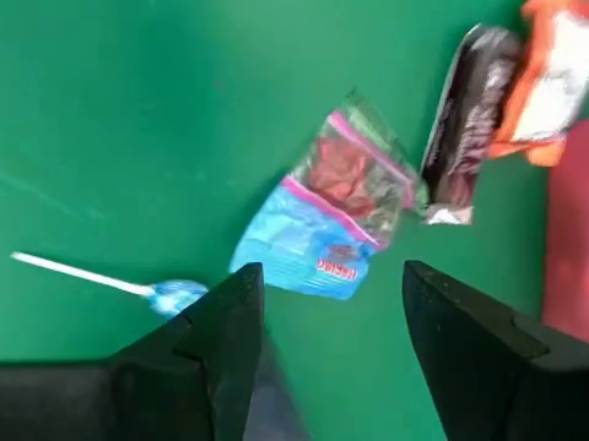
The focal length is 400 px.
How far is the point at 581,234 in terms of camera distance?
0.20 m

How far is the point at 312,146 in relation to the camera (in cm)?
17.5

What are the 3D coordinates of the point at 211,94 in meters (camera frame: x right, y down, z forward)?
(-0.032, -0.049, 0.156)

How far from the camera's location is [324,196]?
6.99 inches

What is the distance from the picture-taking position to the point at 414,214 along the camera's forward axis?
0.679 feet

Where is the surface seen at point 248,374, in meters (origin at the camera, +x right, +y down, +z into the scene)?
(-0.010, 0.033, 0.086)

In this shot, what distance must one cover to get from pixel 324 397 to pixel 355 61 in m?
0.20

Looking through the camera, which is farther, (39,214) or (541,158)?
(541,158)

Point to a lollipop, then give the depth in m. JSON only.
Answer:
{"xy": [174, 295], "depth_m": 0.178}

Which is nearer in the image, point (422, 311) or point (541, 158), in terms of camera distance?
point (422, 311)

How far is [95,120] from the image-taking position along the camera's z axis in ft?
0.49

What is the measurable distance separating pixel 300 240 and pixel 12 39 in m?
0.13

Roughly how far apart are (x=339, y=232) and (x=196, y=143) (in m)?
0.07

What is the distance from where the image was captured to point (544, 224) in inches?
9.25

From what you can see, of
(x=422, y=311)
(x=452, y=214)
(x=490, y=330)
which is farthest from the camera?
(x=452, y=214)

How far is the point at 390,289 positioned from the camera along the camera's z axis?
226 millimetres

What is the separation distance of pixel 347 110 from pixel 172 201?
0.09 metres

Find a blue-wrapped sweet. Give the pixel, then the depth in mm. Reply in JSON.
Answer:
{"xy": [313, 208], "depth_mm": 178}

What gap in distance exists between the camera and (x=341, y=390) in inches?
9.99
